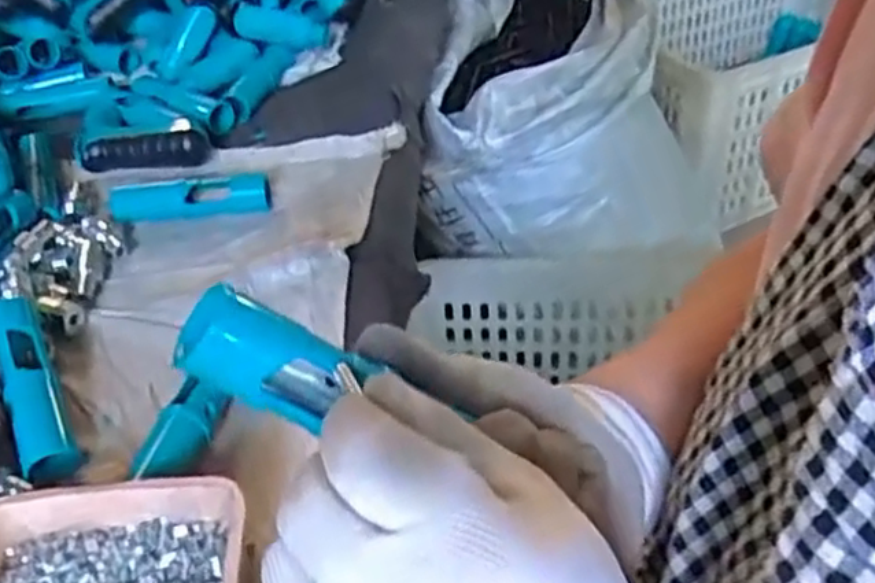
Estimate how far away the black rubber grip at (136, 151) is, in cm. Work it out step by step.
Edge pixels: (79, 156), (211, 147)
True size ~ 11.1 cm
Size in the image = sqrt((211 - 79)**2 + (156 - 147)**2) = 132 px
Focal length ~ 860 px
Depth = focal length * true size / size in the image = 860 * 11.1 / 132 = 72.3 cm
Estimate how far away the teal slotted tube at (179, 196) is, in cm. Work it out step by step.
Edge pixels: (108, 206), (270, 190)
True size ~ 12.5 cm
Size in the image = sqrt((270 - 108)**2 + (206 - 190)**2) = 163 px
Depth = focal length * true size / size in the image = 860 * 12.5 / 163 = 66.0 cm
